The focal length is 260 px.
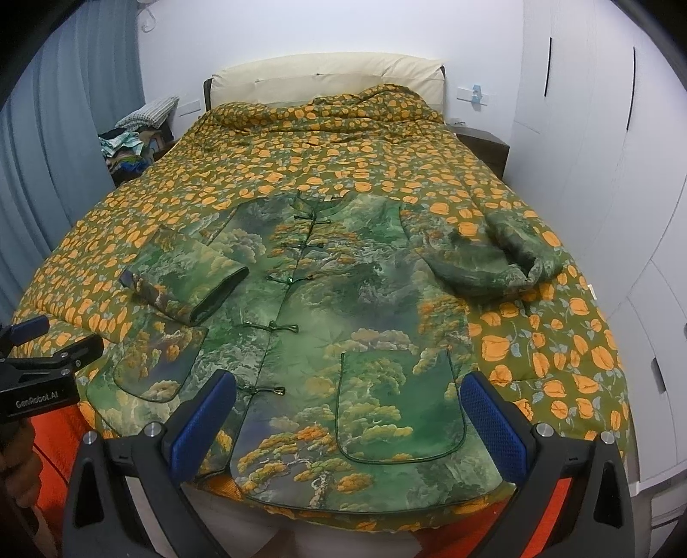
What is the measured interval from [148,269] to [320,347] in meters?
0.38

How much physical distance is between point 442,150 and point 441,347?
938 millimetres

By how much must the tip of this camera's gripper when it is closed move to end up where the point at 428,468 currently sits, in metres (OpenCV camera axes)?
(0.083, 0.143, 0.090)

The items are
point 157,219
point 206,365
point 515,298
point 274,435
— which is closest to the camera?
point 274,435

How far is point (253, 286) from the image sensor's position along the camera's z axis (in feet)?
1.33

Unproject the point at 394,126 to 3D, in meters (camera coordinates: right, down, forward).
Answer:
(0.249, -0.864, 1.141)

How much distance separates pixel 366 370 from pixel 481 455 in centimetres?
17.3

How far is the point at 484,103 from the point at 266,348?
6.875ft

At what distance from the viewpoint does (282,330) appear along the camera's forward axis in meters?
0.35

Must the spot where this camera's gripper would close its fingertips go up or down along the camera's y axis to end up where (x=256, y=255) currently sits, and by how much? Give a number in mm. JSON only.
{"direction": "up", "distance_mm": 107}

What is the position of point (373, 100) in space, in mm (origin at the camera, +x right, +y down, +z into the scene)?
(153, -1085, 1179)

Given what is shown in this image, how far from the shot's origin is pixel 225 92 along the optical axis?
1.28 metres

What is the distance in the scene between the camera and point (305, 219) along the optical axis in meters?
0.54

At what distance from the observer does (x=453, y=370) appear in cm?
30.1

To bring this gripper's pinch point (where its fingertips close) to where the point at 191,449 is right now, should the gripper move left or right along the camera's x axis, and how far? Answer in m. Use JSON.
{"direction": "left", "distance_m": 0.053}

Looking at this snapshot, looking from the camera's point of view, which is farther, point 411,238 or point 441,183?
point 441,183

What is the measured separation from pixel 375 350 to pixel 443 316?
116mm

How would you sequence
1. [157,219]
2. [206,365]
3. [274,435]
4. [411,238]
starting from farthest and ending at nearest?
[157,219], [411,238], [206,365], [274,435]

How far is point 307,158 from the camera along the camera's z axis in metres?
0.86

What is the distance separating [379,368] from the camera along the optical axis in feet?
1.02

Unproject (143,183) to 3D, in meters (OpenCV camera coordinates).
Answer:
(-0.963, -0.529, 0.890)

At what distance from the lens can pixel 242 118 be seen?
1153mm

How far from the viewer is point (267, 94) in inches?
50.68

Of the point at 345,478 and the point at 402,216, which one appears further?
the point at 402,216

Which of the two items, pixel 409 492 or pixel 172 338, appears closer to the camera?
pixel 409 492

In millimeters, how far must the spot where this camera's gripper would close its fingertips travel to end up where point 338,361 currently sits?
196

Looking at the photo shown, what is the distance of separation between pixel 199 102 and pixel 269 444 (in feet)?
7.70
